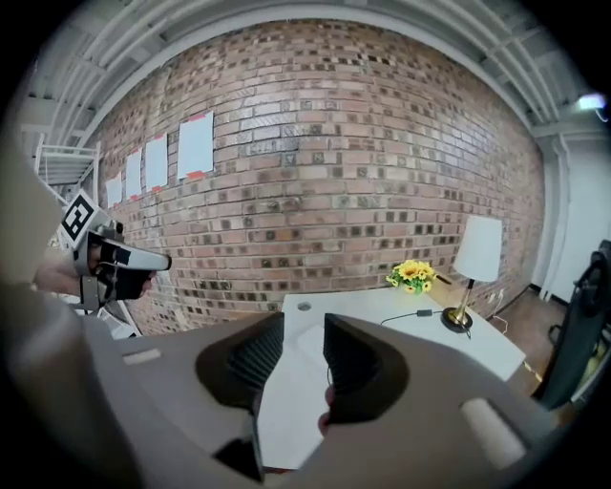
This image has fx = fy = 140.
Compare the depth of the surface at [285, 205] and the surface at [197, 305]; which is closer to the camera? The surface at [285, 205]
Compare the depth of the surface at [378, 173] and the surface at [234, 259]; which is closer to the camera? The surface at [378, 173]
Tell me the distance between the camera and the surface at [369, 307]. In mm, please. 525 millimetres
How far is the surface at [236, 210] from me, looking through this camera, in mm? 569 millimetres
